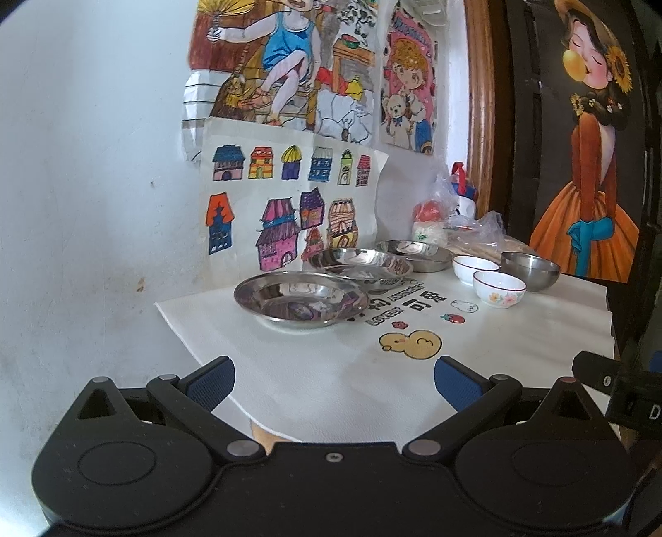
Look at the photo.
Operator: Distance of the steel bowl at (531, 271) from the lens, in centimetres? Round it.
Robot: 46 cm
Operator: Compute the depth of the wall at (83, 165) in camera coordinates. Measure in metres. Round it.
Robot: 0.24 m
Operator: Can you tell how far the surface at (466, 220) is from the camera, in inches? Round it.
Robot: 27 in
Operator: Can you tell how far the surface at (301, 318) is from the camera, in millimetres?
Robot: 349 mm
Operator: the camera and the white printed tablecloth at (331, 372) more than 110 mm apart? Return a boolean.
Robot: true
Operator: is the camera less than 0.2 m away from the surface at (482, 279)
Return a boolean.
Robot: false
